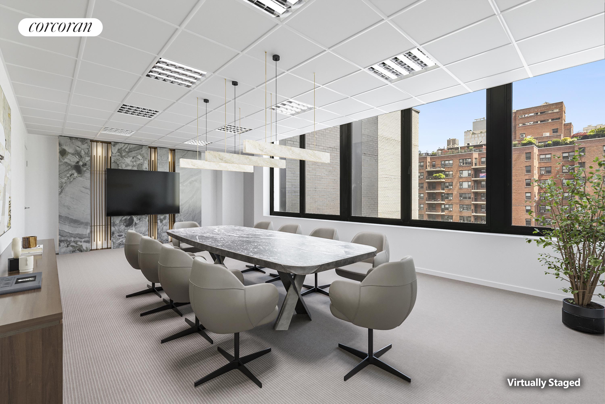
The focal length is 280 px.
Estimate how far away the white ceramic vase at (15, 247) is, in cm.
242.6
